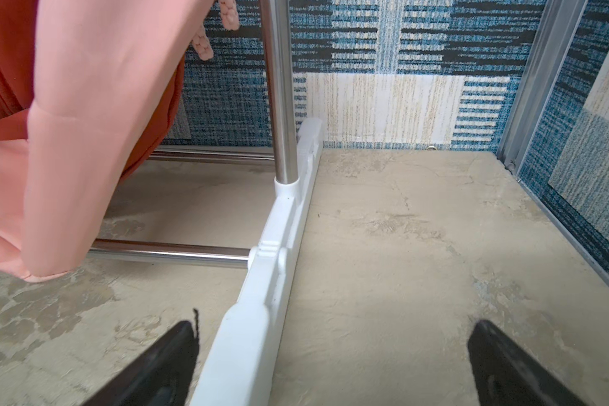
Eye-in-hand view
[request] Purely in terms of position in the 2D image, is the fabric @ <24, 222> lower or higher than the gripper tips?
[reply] Higher.
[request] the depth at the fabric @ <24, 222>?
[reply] Roughly 17.7cm.
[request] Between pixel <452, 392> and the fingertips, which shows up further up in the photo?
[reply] The fingertips.
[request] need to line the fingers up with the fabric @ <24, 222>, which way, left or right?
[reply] Left.
